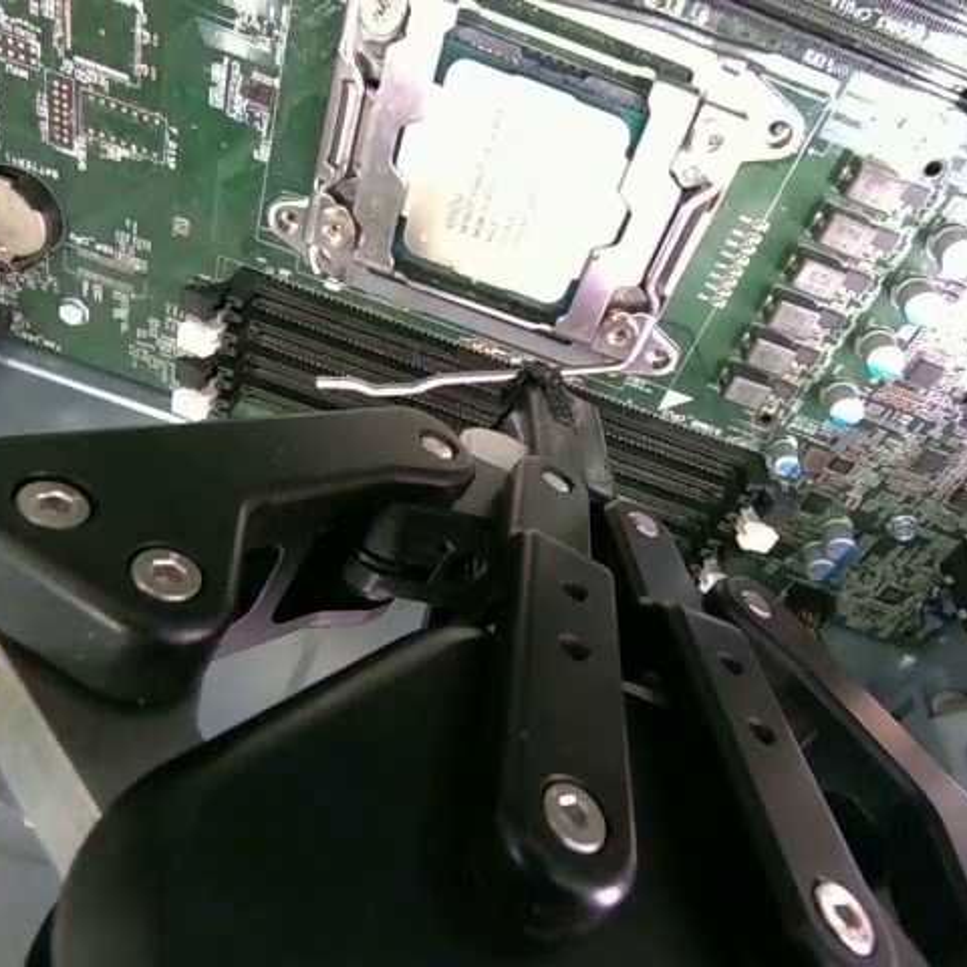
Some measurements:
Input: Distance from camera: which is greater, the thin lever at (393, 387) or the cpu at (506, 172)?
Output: the thin lever
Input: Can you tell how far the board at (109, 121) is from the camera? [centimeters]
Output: 18.1cm
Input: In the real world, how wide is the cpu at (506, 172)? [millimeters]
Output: 47mm
